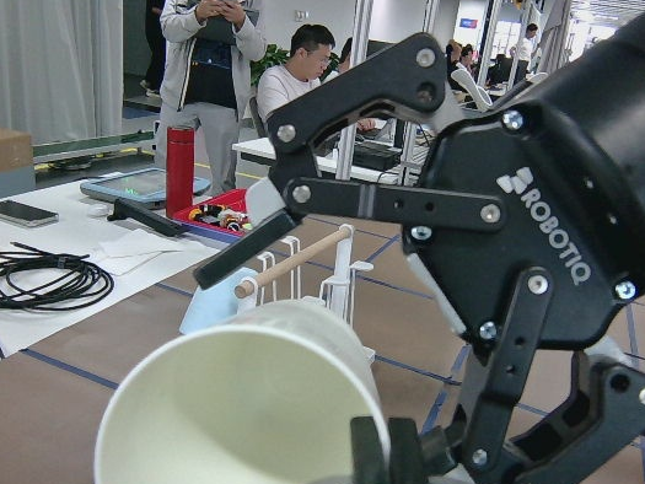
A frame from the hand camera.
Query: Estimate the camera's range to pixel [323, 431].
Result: About 21.3 cm
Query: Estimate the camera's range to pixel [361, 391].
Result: About 15.4 cm
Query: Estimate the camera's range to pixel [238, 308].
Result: About 54.9 cm
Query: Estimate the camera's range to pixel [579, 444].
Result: About 17.4 cm
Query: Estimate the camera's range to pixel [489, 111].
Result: About 18.4 cm
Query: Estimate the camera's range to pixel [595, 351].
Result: About 18.3 cm
